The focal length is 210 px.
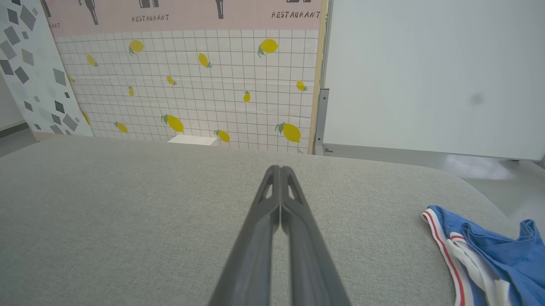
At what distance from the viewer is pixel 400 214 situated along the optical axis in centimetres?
30.5

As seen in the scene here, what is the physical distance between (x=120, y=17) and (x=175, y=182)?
947 millimetres

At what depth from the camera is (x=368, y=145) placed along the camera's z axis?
112.4cm

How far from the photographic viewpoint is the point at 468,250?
22.9 centimetres

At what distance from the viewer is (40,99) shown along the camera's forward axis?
1199mm

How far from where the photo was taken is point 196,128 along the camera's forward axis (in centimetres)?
107.3

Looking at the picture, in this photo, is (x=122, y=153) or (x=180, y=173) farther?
(x=122, y=153)

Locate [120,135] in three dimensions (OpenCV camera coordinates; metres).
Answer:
(-0.865, -0.098, 1.183)

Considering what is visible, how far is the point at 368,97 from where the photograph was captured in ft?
3.300

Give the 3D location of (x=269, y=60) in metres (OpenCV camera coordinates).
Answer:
(-0.012, -0.377, 0.855)

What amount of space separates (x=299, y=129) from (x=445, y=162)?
32.41 inches

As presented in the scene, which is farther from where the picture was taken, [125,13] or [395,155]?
[395,155]

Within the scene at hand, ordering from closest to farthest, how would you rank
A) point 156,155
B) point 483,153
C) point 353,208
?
point 353,208 < point 156,155 < point 483,153

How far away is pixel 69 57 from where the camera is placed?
3.323 ft

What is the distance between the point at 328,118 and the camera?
3.573ft

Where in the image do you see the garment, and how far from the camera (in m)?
[489, 255], 0.221 m

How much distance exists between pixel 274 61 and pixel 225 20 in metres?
0.244

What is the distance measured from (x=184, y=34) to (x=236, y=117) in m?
0.404
